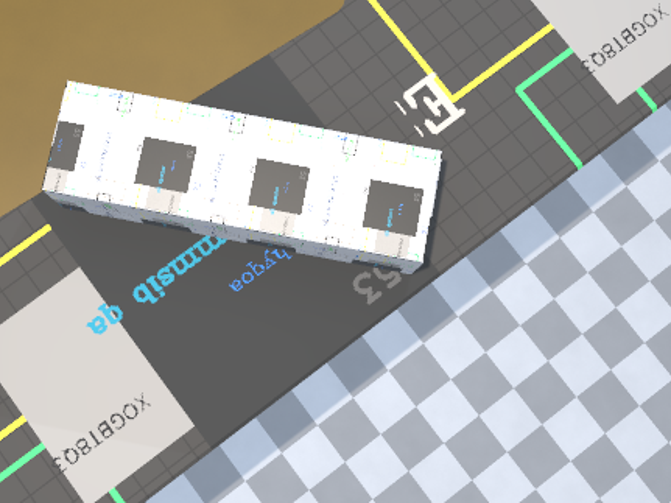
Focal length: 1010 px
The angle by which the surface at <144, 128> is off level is 0°.
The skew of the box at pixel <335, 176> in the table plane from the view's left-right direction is 11°.
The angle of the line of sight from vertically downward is 8°.
